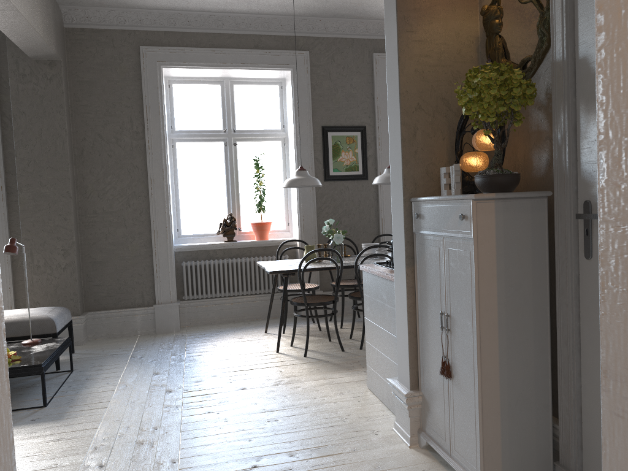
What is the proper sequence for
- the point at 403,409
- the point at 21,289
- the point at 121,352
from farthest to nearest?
the point at 21,289, the point at 121,352, the point at 403,409

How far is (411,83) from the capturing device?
2.76 metres

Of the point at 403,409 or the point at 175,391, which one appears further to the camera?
the point at 175,391

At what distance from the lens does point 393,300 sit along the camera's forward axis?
3.15 m

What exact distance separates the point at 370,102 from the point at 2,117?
377 cm

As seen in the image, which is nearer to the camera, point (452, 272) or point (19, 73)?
point (452, 272)

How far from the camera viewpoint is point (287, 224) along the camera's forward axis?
21.1ft

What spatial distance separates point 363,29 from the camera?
6135 mm

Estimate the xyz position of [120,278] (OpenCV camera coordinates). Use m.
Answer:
(-2.24, 0.44, 5.62)

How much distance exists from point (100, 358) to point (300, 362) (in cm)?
185

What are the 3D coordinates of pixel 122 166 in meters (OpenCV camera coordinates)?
(-2.21, -0.71, 5.58)

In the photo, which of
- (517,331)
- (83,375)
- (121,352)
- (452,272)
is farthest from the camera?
(121,352)

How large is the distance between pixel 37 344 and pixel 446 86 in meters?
3.59

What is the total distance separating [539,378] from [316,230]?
13.2 ft

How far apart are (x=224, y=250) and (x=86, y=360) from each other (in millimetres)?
1862

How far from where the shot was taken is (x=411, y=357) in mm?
2825

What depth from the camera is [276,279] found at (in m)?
5.42

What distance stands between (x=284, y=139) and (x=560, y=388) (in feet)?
15.6

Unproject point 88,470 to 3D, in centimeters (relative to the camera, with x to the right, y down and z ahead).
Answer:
(-124, 117, 271)

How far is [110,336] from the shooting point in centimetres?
560

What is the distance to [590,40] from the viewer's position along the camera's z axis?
2038 mm

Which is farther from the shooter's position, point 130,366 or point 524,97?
point 130,366

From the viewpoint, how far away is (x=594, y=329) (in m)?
2.11
